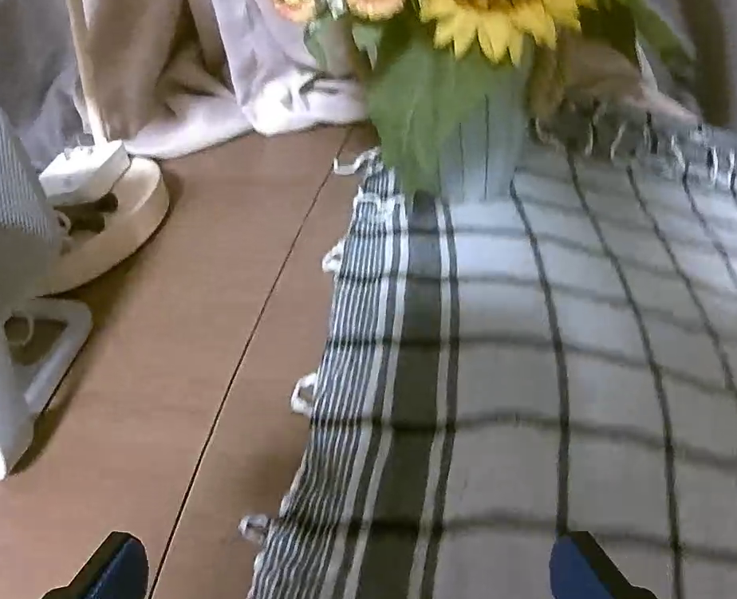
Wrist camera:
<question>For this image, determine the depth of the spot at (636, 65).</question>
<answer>39.8 centimeters</answer>
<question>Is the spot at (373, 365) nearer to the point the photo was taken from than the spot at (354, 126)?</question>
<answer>yes</answer>
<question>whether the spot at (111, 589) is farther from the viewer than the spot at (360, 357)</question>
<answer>no</answer>
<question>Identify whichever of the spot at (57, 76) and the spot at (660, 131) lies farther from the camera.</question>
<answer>the spot at (57, 76)</answer>
